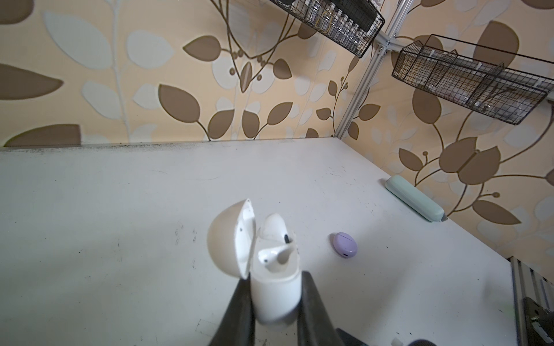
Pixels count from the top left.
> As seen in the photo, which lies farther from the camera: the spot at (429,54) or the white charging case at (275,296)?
The spot at (429,54)
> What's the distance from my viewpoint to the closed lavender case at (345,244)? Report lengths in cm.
Approx. 38.2 cm
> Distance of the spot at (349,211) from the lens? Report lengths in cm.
Approx. 51.1 cm
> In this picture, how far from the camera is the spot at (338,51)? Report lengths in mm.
Approx. 698 mm
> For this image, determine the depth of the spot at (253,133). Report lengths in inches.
Approx. 26.5 in
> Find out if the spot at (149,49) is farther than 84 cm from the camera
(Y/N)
N
